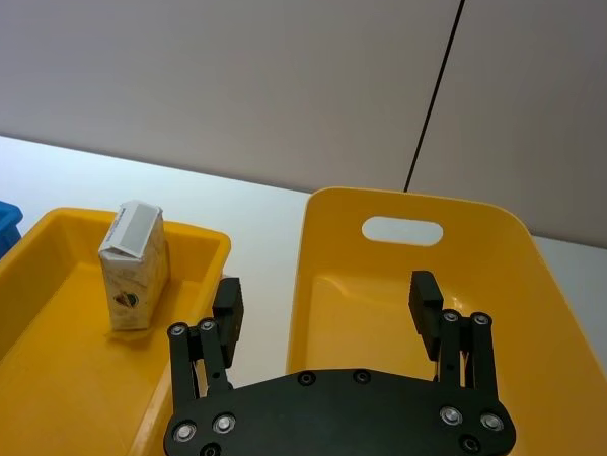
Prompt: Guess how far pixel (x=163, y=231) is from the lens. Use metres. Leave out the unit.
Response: 0.362

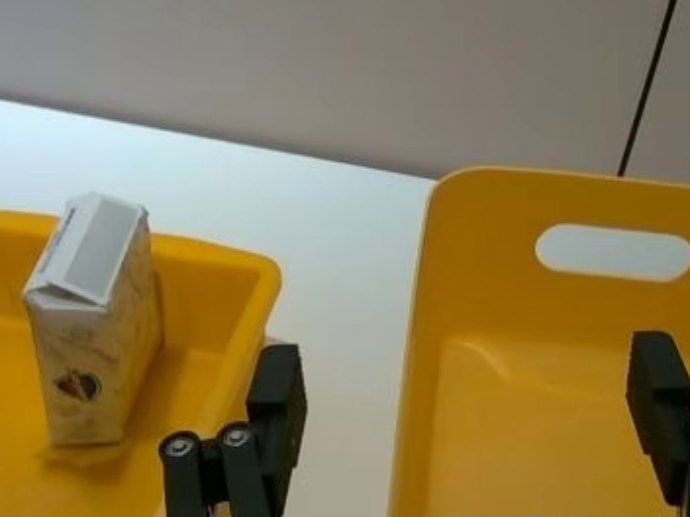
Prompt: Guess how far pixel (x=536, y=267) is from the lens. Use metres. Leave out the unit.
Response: 0.400

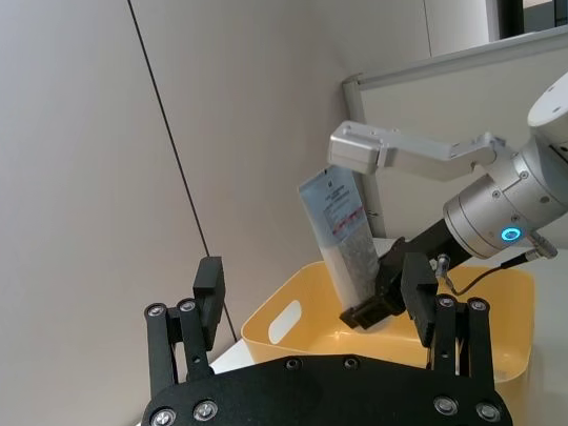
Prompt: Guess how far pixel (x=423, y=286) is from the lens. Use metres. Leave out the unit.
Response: 0.157

